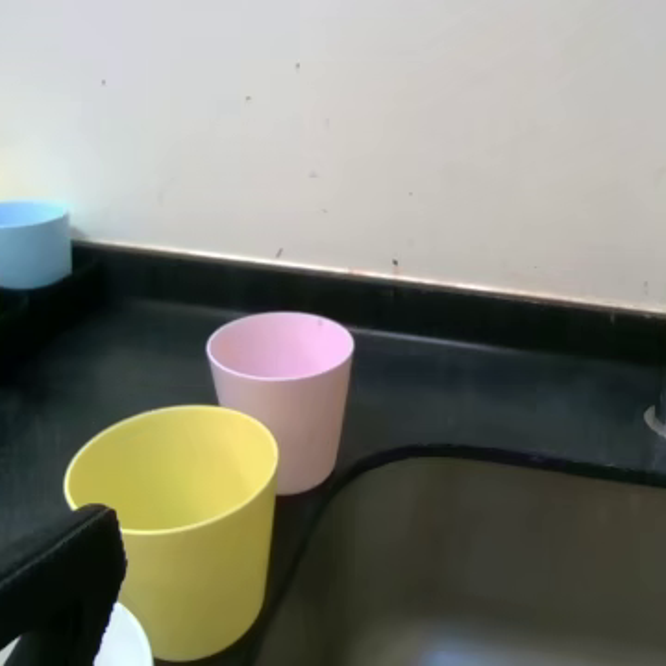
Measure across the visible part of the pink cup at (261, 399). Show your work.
True size ≈ 6.6 cm
Edges: (216, 394), (345, 410)
Apparent size = √((345 − 216)² + (410 − 394)²) = 130 px
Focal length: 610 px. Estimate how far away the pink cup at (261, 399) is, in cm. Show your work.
Distance = focal length × true size / apparent size = 610 × 6.6 / 130 = 31.0 cm
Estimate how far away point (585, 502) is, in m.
0.356
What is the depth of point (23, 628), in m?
0.073
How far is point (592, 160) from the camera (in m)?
0.440
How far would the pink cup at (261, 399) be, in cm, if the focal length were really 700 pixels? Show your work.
Distance = focal length × true size / apparent size = 700 × 6.6 / 130 = 35.5 cm
